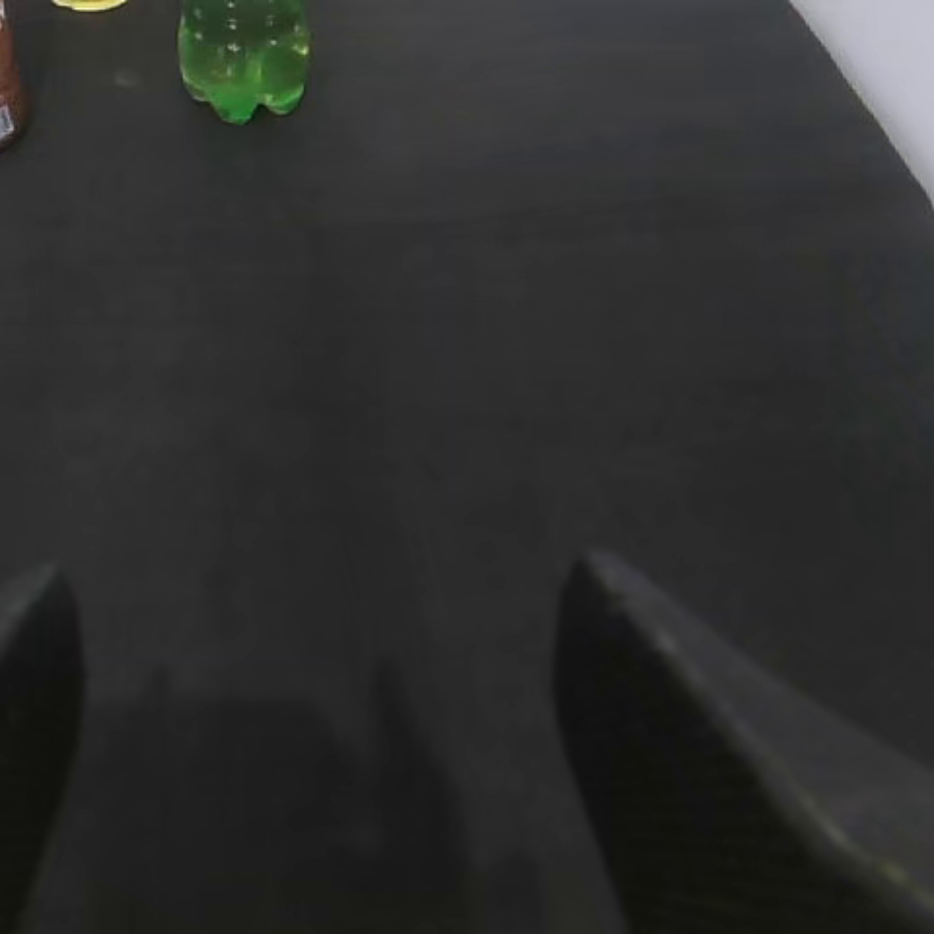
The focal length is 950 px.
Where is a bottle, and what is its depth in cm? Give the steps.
Location: (242, 47)
Edges: (181, 62), (308, 62)
Span in the image = 308 - 181 = 127 px
Real span ≈ 5.4 cm
Depth = focal length · real span / span in the image = 950 · 5.4 / 127 = 40.4 cm
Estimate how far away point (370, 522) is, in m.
0.306
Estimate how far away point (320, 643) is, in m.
0.284
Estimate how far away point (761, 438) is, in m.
0.324
